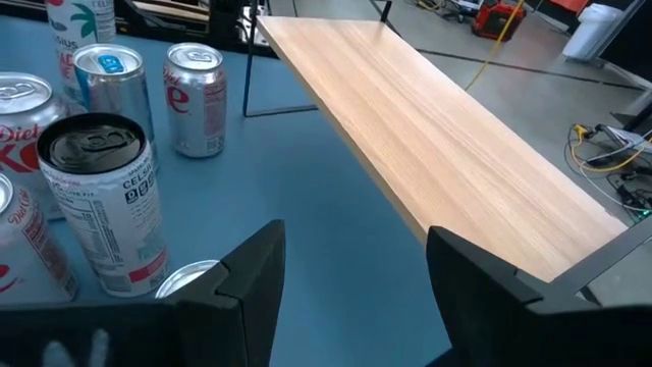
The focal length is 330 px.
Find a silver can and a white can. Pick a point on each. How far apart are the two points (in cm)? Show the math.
Silver can: at (194, 70), depth: about 33.8 cm
White can: at (37, 276), depth: about 21.8 cm
Difference in the image plane: about 18.8 cm
Depth difference = 33.8 - 21.8 = 12.0 cm
Straight-line distance = sqrt(difference in the image plane^2 + depth difference^2) = sqrt(18.8^2 + 12.0^2) = 22.3 cm
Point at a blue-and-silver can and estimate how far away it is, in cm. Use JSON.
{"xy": [109, 70], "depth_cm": 28.0}
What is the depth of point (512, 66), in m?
3.639
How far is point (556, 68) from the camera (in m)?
3.979
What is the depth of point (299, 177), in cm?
44.0
